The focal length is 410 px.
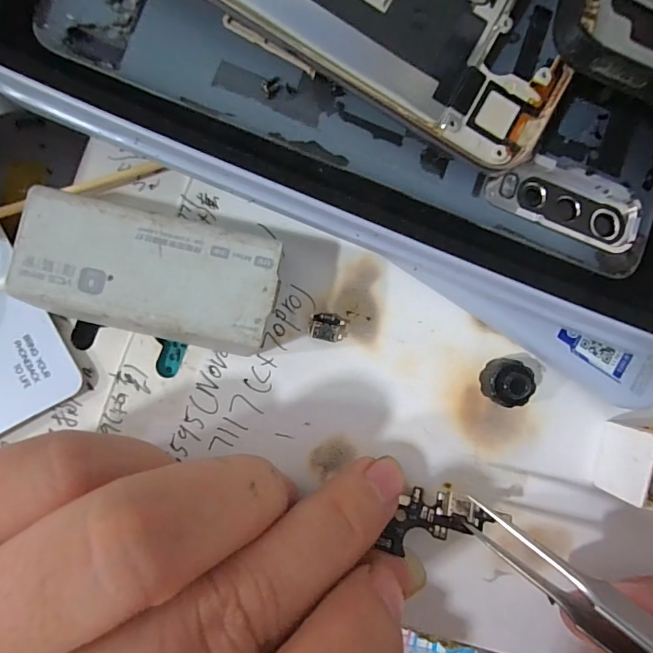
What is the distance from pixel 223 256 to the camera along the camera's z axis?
0.10 meters

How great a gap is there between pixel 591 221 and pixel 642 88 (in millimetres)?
31

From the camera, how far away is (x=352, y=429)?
0.12 metres

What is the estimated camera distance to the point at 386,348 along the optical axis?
0.396ft

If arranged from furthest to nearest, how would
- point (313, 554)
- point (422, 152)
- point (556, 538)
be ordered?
point (556, 538), point (422, 152), point (313, 554)

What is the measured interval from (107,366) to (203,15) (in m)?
0.09

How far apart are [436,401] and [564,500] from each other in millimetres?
51

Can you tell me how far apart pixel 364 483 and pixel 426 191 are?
74mm

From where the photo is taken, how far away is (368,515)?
96 mm

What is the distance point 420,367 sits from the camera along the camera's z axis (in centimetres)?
12.1

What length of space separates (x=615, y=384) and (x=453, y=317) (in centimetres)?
4.9

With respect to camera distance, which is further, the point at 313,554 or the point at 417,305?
the point at 417,305

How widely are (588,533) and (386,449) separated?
69mm

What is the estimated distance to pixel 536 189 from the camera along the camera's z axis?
0.11 metres

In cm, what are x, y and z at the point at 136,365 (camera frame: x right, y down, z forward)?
(-5.1, 1.1, 11.1)

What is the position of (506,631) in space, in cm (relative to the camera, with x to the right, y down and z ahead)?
(5.3, 9.0, 12.2)

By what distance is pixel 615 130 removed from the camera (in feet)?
0.36

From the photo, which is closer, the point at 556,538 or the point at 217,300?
the point at 217,300

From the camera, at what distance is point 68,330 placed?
11.0 cm

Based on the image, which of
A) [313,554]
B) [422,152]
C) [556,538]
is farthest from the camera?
[556,538]

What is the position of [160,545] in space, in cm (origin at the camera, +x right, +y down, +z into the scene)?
(-2.4, 3.2, 6.1)

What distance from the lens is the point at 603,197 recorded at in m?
0.11
